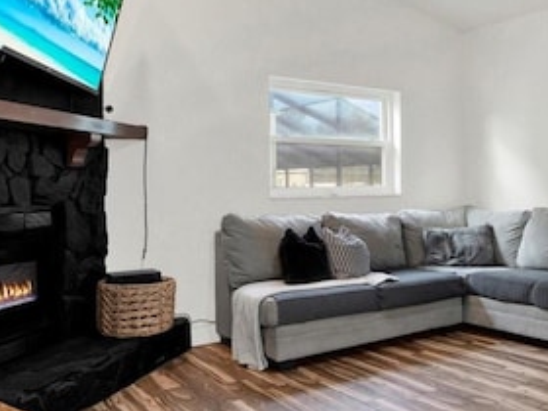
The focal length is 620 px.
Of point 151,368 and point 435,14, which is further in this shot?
point 435,14

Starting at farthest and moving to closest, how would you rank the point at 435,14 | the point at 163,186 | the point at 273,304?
the point at 435,14
the point at 163,186
the point at 273,304

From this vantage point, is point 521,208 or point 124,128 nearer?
point 124,128

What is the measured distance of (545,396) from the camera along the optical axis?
294 cm

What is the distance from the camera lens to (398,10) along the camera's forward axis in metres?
5.39

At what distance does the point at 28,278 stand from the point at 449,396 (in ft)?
7.69

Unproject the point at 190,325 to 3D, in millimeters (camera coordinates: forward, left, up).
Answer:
(4302, 521, -798)

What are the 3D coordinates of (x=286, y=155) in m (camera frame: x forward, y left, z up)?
(5.00, -0.12, 0.40)

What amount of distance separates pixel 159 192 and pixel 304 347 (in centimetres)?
144

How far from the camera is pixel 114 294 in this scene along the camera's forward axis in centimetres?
380

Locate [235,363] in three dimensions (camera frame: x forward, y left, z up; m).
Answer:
(3.94, 0.21, -0.97)

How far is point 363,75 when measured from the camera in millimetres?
5209

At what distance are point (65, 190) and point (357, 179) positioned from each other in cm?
239

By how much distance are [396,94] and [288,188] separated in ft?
4.47

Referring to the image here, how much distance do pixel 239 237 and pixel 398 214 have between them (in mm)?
1420

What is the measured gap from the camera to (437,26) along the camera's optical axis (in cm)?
562

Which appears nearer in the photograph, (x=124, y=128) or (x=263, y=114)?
(x=124, y=128)

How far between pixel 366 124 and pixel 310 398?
112 inches

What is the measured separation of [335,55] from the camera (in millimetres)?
5073

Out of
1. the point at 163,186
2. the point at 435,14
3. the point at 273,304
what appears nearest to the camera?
the point at 273,304

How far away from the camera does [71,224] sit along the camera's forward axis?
388 centimetres

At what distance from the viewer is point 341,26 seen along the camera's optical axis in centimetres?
511

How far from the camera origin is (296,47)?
490cm
